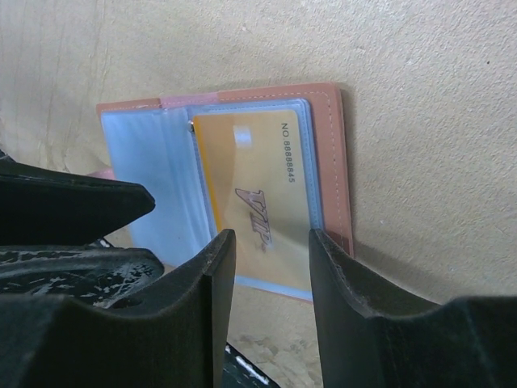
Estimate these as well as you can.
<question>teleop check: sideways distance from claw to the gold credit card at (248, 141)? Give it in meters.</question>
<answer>0.010 m left</answer>
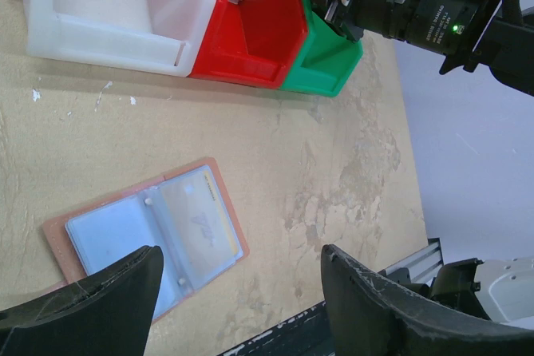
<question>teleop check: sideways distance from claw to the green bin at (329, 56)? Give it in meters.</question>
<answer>0.097 m right</answer>
